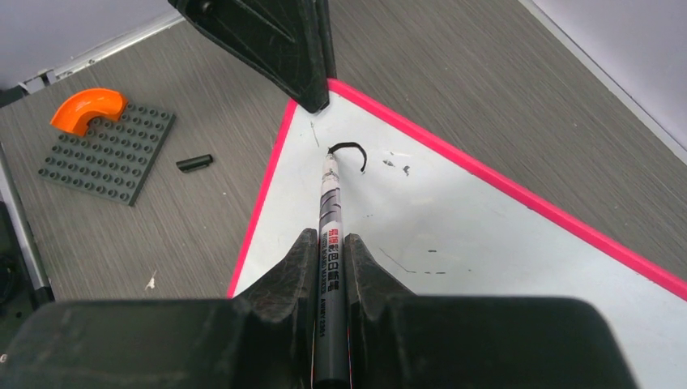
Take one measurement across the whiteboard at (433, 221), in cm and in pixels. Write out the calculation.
Physical size: about 20.4 cm
Endpoints: (263, 184), (669, 273)
Size in pixels = sqrt((669 - 263)^2 + (273 - 184)^2) = 416 px
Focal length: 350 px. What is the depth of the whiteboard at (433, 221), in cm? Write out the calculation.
Depth = focal length * physical size / size in pixels = 350 * 20.4 / 416 = 17.2 cm
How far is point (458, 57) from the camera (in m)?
0.47
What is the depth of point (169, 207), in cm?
41.4
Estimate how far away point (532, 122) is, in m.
0.44
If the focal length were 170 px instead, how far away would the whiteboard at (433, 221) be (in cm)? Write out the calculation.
Depth = focal length * physical size / size in pixels = 170 * 20.4 / 416 = 8.3 cm
